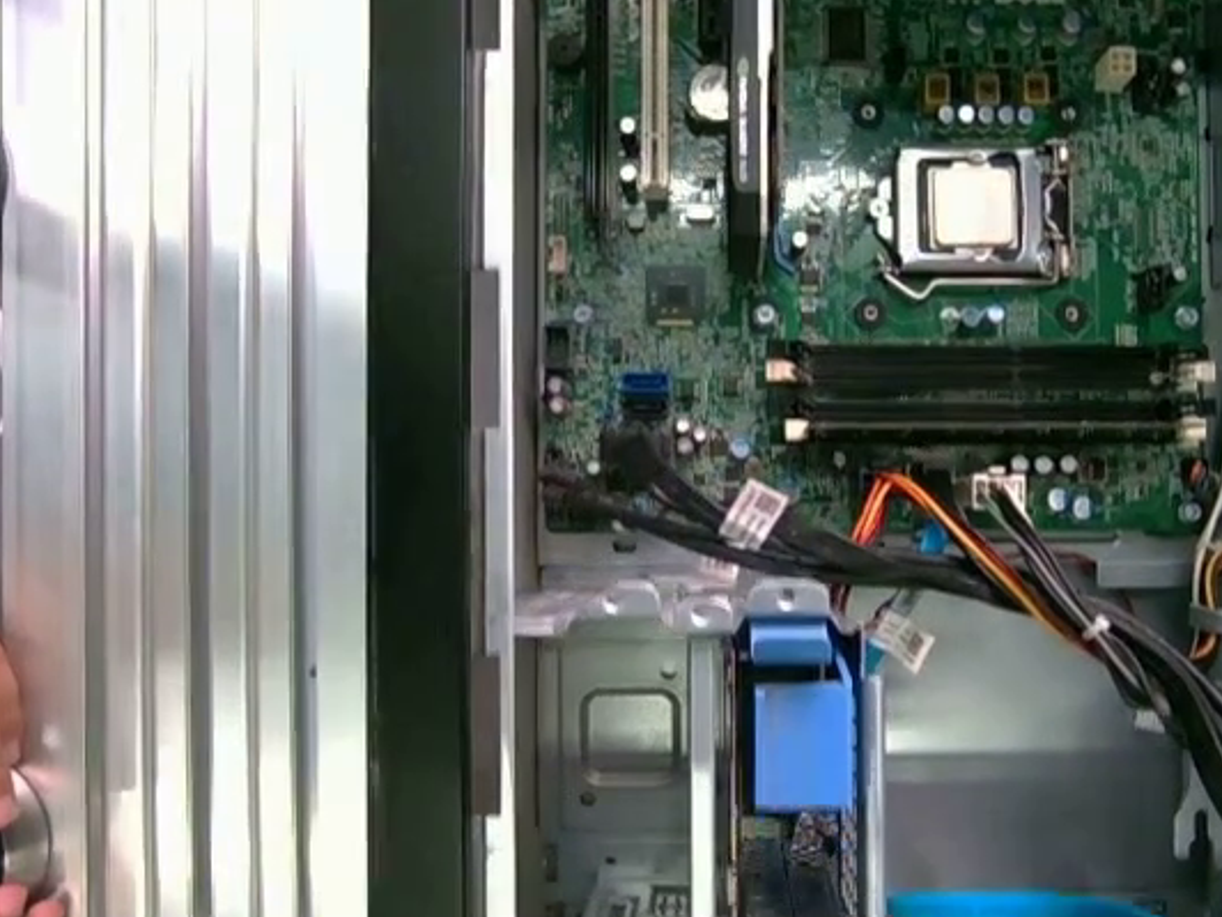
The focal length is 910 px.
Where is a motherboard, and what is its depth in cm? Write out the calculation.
Position in the image: (874, 221)
Edges: (545, 245), (1202, 245)
Apparent size = 1202 - 545 = 657 px
True size ~ 24.3 cm
Distance = focal length * true size / apparent size = 910 * 24.3 / 657 = 33.7 cm
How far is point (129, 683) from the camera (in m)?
0.34
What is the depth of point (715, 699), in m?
0.19
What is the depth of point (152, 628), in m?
0.34
